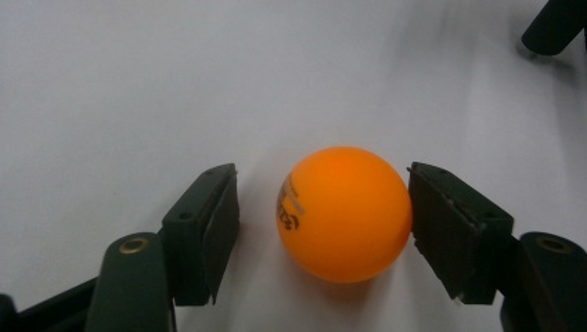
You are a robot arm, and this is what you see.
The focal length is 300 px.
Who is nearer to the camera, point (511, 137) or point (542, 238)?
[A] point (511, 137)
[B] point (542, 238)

[B]

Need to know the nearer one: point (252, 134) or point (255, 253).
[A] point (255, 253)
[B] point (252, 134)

[A]

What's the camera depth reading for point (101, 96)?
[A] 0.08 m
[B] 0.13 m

[B]

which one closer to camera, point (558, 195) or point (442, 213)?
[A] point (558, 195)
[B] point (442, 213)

[B]

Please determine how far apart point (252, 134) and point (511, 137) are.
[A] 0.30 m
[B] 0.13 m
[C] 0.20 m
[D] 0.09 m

[B]

